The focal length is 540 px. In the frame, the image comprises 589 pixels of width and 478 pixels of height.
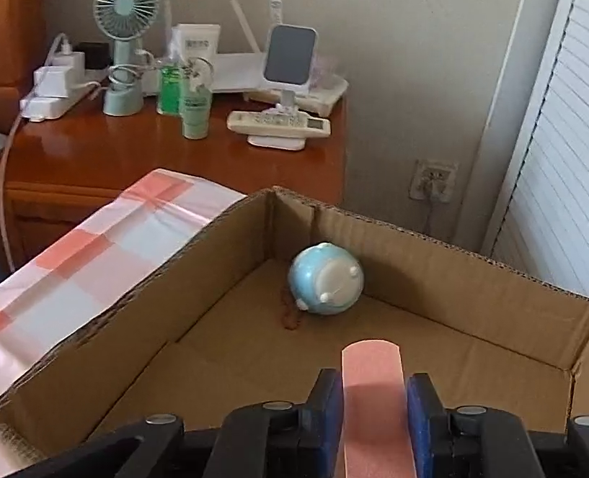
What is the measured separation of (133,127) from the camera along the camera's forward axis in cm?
72.0

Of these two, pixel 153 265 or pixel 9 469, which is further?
pixel 153 265

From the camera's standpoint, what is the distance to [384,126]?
963 mm

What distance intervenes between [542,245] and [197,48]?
591mm

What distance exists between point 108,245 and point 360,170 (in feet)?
2.23

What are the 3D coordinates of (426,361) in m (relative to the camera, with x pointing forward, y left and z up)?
(0.328, -0.082, -0.078)

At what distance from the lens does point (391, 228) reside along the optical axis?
1.122 ft

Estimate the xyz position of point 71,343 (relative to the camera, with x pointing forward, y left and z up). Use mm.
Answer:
(242, 109, -49)

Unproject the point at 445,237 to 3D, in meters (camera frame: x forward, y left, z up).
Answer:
(1.084, -0.310, 0.005)

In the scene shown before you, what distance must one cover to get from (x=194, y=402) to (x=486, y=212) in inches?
33.93

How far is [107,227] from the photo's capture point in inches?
17.19

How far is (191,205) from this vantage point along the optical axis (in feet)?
1.55

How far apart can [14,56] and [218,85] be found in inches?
12.78

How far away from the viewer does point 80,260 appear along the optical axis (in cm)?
40.1

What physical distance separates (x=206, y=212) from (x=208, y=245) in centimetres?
13.7

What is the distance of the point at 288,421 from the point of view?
0.10 m

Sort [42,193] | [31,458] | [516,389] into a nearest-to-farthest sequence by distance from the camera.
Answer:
[31,458] → [516,389] → [42,193]

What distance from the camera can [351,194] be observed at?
105.6cm

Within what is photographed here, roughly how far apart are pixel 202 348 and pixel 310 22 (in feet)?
2.27

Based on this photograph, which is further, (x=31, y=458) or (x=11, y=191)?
(x=11, y=191)

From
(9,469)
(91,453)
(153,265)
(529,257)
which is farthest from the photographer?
(529,257)

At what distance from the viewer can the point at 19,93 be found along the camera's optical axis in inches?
28.24

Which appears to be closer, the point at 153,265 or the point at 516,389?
the point at 516,389
